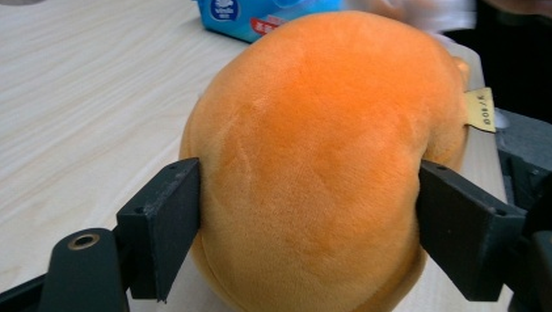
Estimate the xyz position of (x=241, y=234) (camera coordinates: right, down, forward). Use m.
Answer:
(-0.009, 0.020, 0.073)

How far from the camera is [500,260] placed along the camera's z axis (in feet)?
0.205

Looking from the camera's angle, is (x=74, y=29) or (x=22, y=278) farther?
(x=74, y=29)

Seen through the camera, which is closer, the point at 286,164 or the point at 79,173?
the point at 286,164

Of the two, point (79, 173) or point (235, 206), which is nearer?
point (235, 206)

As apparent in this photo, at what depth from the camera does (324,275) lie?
0.067m

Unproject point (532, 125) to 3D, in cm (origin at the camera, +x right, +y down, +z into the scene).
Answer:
(131.6, -15.8, 144.3)

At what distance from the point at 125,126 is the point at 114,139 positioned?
0.57 inches

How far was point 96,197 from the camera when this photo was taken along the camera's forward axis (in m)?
0.162

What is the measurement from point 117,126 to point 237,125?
6.39 inches

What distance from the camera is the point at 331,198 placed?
69 millimetres

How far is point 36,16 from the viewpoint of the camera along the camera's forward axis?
0.977 ft

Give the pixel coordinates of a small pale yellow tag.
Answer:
[480,110]

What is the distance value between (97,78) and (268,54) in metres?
0.216

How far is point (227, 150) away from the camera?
7.7 cm

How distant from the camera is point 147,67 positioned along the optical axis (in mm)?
257

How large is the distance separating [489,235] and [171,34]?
0.327 meters

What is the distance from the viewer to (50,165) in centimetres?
17.2
